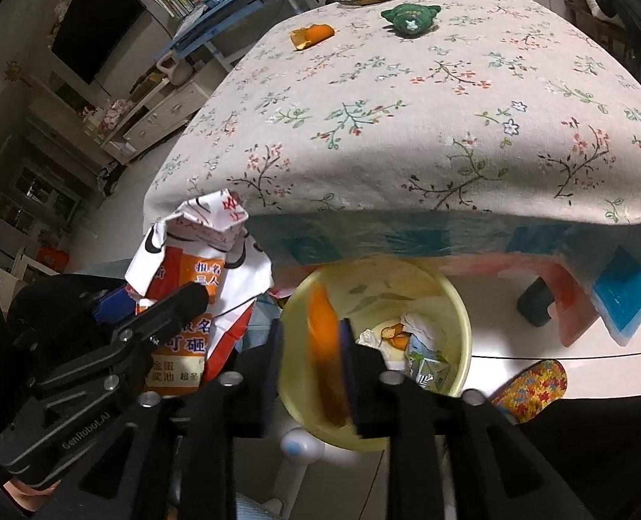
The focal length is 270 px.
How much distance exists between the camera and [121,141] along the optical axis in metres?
1.775

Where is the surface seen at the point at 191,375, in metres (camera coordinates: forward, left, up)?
(0.119, 0.066, -0.060)

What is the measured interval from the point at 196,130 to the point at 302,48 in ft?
0.536

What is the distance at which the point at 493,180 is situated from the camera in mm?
115

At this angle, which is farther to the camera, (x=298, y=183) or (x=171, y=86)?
(x=171, y=86)

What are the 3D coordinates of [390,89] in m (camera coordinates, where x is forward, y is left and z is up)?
(0.142, -0.045, 0.108)

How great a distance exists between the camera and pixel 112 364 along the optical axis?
7.4 cm

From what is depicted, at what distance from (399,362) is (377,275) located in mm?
187

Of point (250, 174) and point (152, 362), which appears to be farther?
point (250, 174)

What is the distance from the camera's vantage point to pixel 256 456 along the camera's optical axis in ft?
1.546

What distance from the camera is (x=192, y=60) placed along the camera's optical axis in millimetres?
1242

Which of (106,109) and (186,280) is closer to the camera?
(186,280)

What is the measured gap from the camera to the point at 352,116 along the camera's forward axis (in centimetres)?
14.3

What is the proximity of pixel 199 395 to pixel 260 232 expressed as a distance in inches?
7.56

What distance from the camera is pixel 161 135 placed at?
1.650m

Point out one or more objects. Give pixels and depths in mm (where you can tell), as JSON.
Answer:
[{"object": "yellow bin", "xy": [456, 301], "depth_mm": 233}, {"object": "green knitted toy", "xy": [410, 15]}, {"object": "patterned slipper", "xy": [531, 391]}, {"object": "table leg", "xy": [535, 301], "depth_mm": 325}]

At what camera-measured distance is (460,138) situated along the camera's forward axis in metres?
0.108

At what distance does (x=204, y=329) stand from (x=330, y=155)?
0.383 feet
